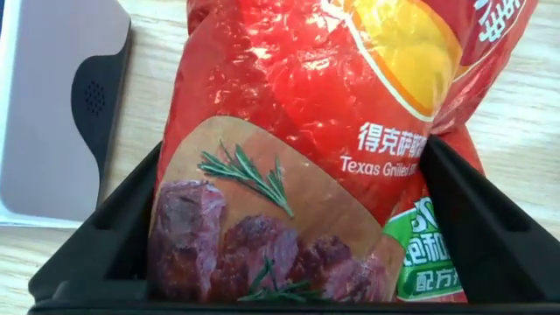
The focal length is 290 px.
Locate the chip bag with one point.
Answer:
[332, 131]

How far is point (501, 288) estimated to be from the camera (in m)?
0.074

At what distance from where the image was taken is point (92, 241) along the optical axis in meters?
0.072

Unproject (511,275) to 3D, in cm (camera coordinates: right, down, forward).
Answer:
(5.7, 2.9, 7.1)

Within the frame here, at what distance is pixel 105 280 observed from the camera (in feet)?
0.213

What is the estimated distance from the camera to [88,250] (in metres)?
0.070

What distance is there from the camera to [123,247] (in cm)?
7.3

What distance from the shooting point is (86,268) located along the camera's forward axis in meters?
0.066

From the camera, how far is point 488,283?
77mm

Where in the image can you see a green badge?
[427, 262]

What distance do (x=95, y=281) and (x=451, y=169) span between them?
0.347ft

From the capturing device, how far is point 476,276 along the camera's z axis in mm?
80

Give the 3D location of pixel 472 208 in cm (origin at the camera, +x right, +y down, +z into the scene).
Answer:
(5.7, 1.5, 8.4)
